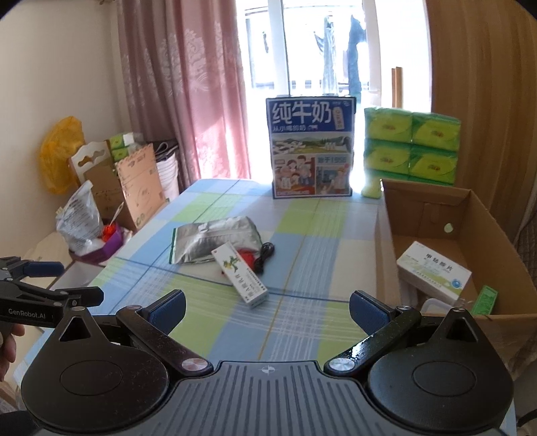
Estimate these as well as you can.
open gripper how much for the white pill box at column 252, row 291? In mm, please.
Best guess: 37 mm.

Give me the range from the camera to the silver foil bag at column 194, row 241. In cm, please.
48.9 cm.

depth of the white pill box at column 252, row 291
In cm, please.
Roughly 38.7 cm.

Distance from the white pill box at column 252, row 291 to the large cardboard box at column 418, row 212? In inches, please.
Around 14.7 in, point to point.

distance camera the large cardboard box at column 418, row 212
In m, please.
0.458 m, roughly.

